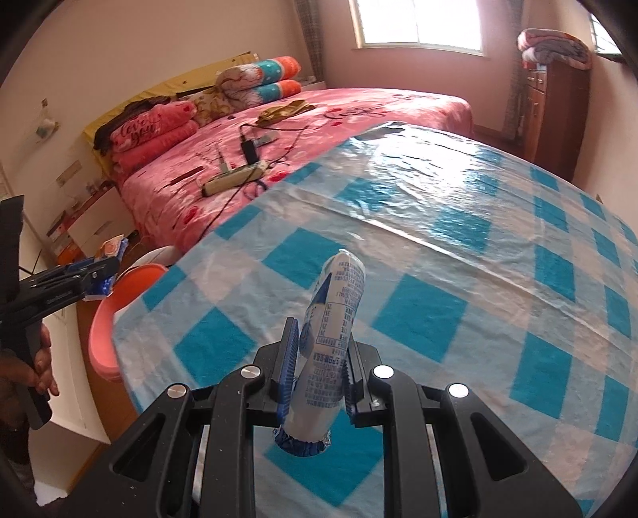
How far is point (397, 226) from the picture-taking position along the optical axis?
0.734ft

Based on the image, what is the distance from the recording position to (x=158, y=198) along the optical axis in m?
0.702

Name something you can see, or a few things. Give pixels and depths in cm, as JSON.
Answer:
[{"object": "white wrapper", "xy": [330, 339], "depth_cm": 9.2}]

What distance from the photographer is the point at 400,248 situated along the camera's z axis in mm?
206

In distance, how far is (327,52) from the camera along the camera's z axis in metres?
2.172

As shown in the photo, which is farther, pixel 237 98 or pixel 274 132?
pixel 237 98

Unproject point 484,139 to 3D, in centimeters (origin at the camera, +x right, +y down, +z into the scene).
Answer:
(154.8, -118.4, 172.9)

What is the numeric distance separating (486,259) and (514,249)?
42mm

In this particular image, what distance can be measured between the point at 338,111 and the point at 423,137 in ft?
2.485

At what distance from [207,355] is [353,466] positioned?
128 mm

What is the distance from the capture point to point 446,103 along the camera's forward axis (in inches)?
38.82

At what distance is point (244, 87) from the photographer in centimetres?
153.2

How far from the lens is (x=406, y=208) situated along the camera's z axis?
24.1 cm

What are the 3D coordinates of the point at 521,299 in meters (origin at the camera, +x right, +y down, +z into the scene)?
(0.163, 0.029, 0.150)

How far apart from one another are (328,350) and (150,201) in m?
0.973

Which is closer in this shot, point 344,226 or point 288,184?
point 344,226

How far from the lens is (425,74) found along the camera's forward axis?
1.799 metres
